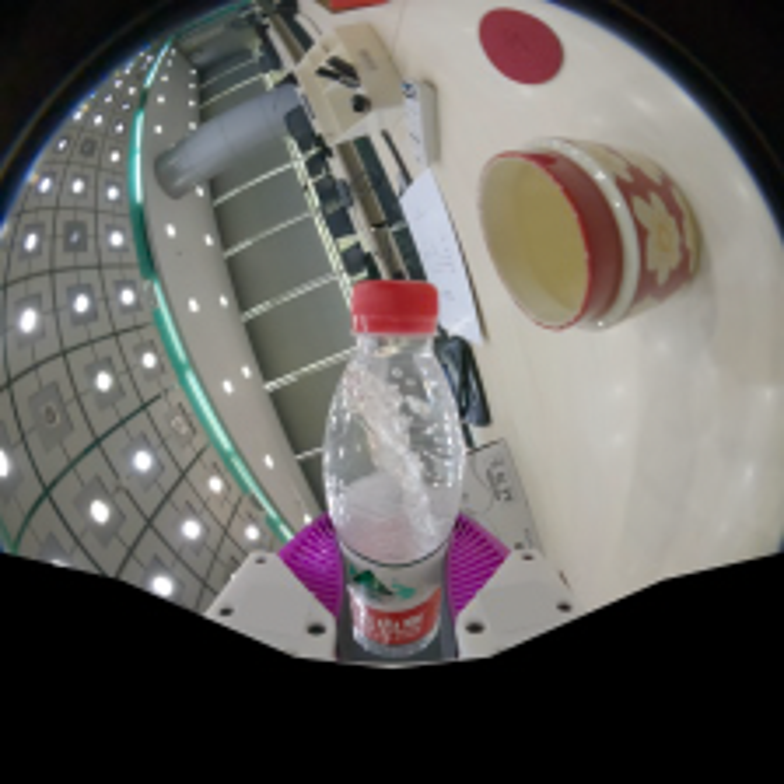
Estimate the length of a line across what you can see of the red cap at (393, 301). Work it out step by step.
True size ≈ 1.7 cm
Edge pixels: (393, 281), (393, 334)
Apparent size = 334 − 281 = 53 px
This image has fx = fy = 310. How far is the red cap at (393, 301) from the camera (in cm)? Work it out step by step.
Depth = focal length × true size / apparent size = 310 × 1.7 / 53 = 9.9 cm
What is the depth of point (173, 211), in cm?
288.4
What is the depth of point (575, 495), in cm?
31.9
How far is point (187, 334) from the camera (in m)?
2.973
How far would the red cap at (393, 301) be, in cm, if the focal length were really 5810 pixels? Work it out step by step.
Depth = focal length × true size / apparent size = 5810 × 1.7 / 53 = 186.4 cm
